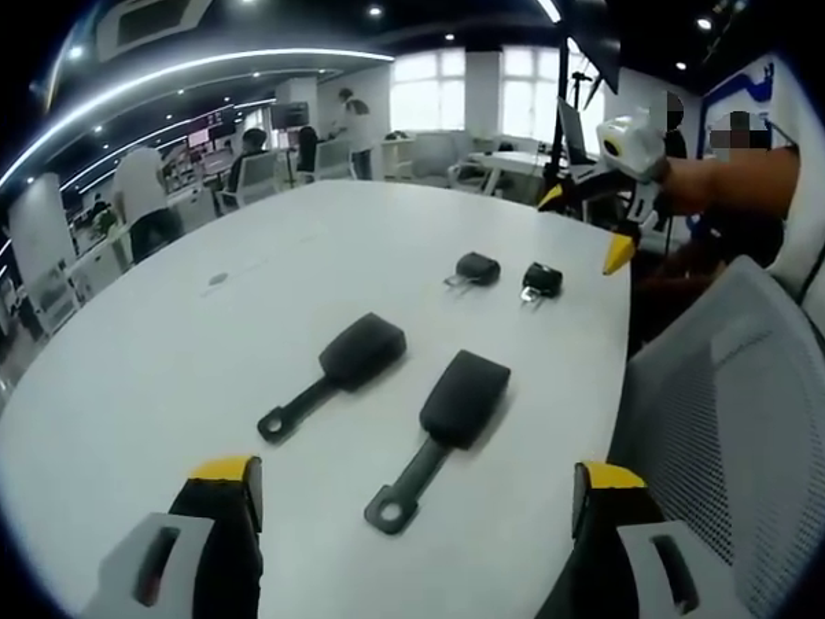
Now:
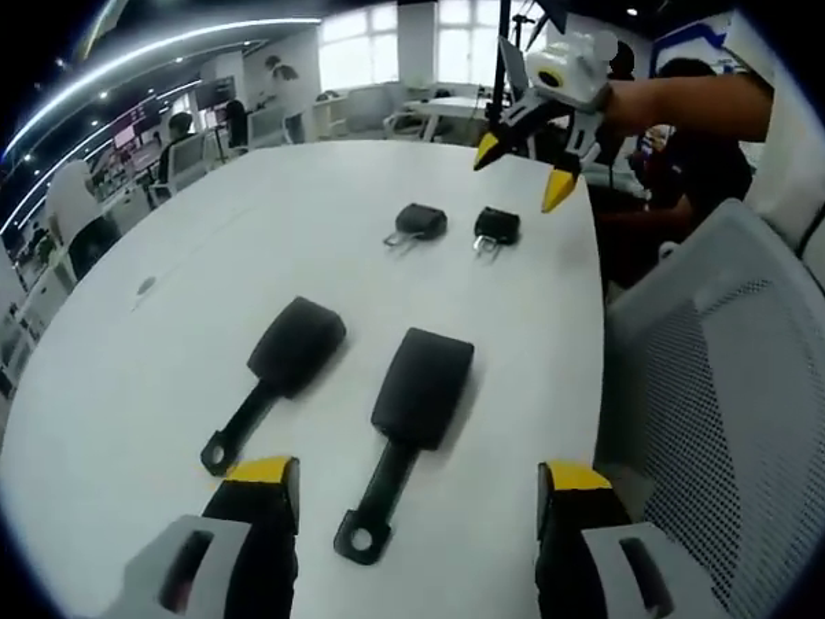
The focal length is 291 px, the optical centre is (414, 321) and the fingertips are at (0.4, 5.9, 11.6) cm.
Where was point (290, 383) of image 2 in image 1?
[352, 379]
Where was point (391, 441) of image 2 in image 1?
[431, 436]
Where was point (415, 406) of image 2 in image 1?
[456, 411]
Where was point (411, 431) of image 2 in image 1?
[449, 431]
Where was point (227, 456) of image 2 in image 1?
[283, 428]
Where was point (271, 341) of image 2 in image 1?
[342, 343]
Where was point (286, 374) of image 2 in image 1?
[350, 371]
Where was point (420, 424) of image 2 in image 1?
[458, 426]
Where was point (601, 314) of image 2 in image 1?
[624, 364]
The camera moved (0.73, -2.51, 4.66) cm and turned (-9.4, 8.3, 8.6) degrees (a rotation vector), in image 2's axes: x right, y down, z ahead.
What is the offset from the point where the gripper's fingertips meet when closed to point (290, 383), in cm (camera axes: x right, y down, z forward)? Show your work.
In image 1: (352, 379)
Lens distortion: too large to triangulate
Estimated depth: about 19.2 cm
Right of the camera: about -8.9 cm
Down from the camera: about 4.4 cm
Offset = (right, down, depth) - fingertips = (-8.9, 4.4, 19.2) - (0.4, 5.9, 11.6) = (-9.3, -1.5, 7.6) cm
Would the fingertips close on that exact spot? no
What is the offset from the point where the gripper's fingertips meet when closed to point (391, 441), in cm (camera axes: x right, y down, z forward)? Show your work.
In image 1: (431, 436)
Lens distortion: small
Without the rotation = (431, 436) rotated by (9.4, -8.3, -8.6) degrees = (402, 383)
Disparity in y = 383 - 441 = -58 px
Pixels from centre = 383 - 321 = 62 px
Depth = (focal length * move down - pixels from centre * move ahead) / disparity = (291 * (-2.51) - 62 * 4.66) / (-58) = (-730.41 - 288.92) / (-58) = -1019.33 / (-58) = 17.6 cm
Right of the camera: about -1.4 cm
Down from the camera: about 7.7 cm
Offset = (right, down, depth) - fingertips = (-1.4, 7.7, 17.6) - (0.4, 5.9, 11.6) = (-1.8, 1.8, 6.0) cm
Would the fingertips close on that exact spot? no
